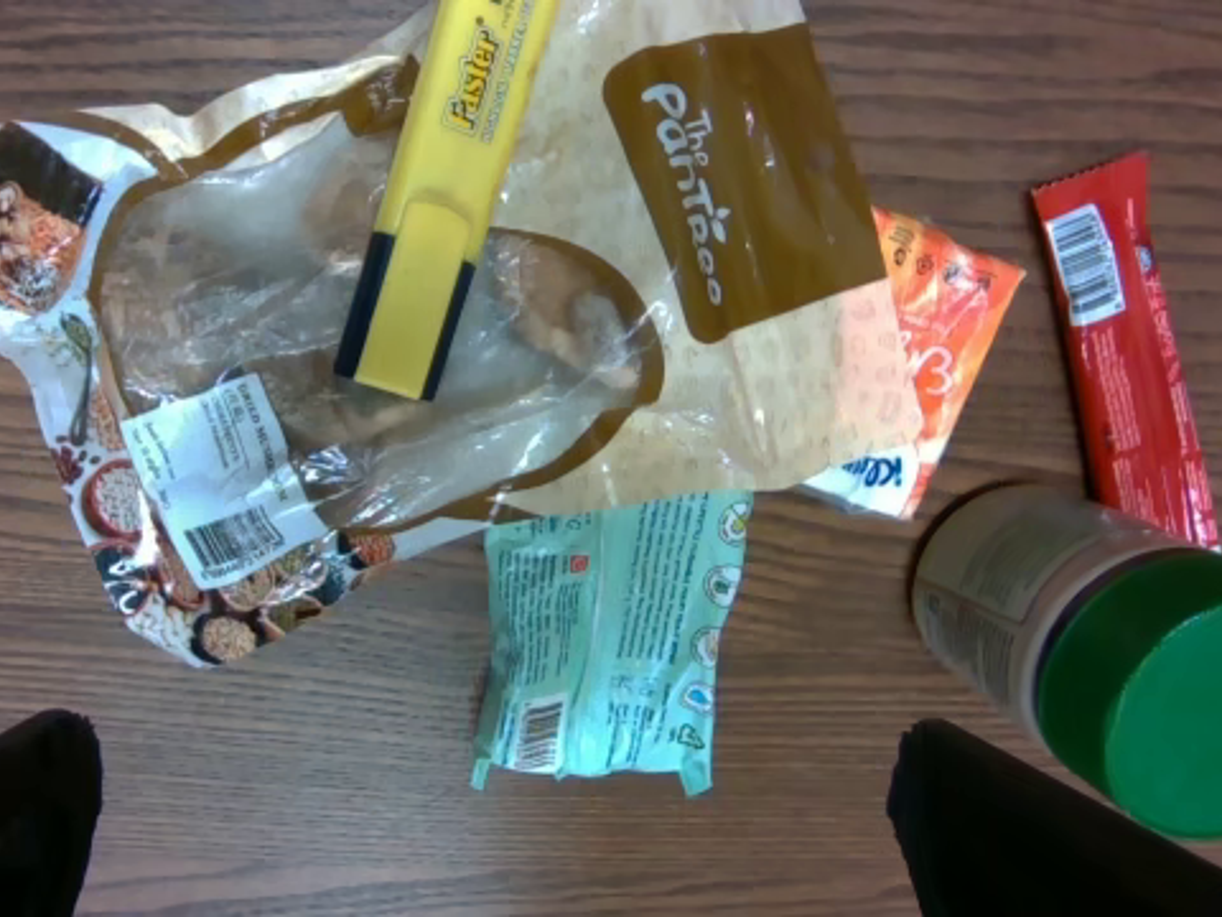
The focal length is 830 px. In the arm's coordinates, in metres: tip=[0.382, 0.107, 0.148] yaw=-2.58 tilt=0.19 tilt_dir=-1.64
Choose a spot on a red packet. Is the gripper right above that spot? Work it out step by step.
Red packet: at (1146, 459)
Where the gripper would land: (449, 463)
Error right in the picture: about 0.212 m
Error up in the picture: about -0.009 m
Picture right, in the arm's axes = (cos(yaw), sin(yaw)) = (cos(-2.58), sin(-2.58)) = (-0.846, -0.533)
Picture up, in the arm's axes = (-sin(yaw), cos(yaw)) = (0.533, -0.846)
Move = error right * picture right + error up * picture up = 0.212 * (-0.846, -0.533) + (-0.009) * (0.533, -0.846) = (-0.184, -0.105) m
Goal = tip + move = (0.382, 0.107) + (-0.184, -0.105) = (0.198, 0.002) m
Length of the move = sqrt((-0.184)^2 + (-0.105)^2) = 0.212 m
Lined up (within 0.02 m)? 0.212 >= 0.02, so no
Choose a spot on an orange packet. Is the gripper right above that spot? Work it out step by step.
Orange packet: at (953, 281)
Where the gripper would land: (449, 463)
Error right in the picture: about 0.133 m
Error up in the picture: about 0.045 m
Picture right, in the arm's axes = (cos(yaw), sin(yaw)) = (cos(-2.58), sin(-2.58)) = (-0.846, -0.533)
Picture up, in the arm's axes = (-sin(yaw), cos(yaw)) = (0.533, -0.846)
Move = error right * picture right + error up * picture up = 0.133 * (-0.846, -0.533) + 0.045 * (0.533, -0.846) = (-0.089, -0.109) m
Goal = tip + move = (0.382, 0.107) + (-0.089, -0.109) = (0.293, -0.002) m
Length of the move = sqrt((-0.089)^2 + (-0.109)^2) = 0.141 m
Lined up (within 0.02 m)? 0.141 >= 0.02, so no
